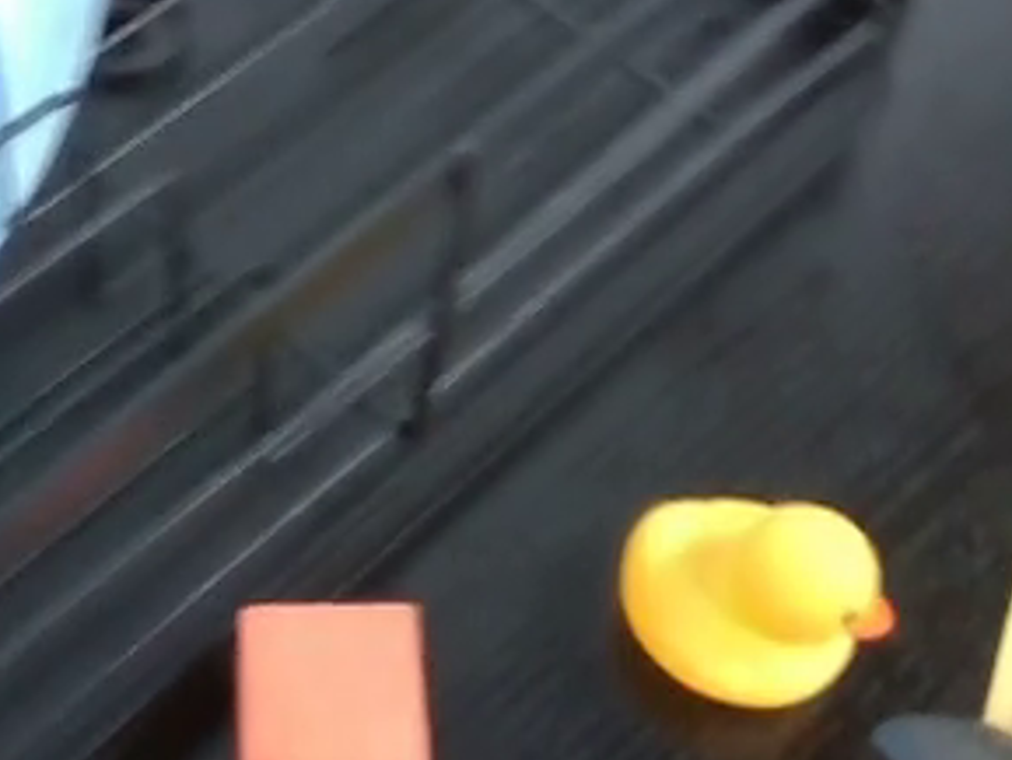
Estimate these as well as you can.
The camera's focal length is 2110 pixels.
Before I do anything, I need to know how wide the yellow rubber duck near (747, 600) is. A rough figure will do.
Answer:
roughly 6 centimeters
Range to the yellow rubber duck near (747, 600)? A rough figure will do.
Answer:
roughly 45 centimeters
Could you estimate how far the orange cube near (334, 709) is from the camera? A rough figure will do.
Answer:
roughly 43 centimeters
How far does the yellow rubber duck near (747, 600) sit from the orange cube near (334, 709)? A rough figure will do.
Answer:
roughly 9 centimeters
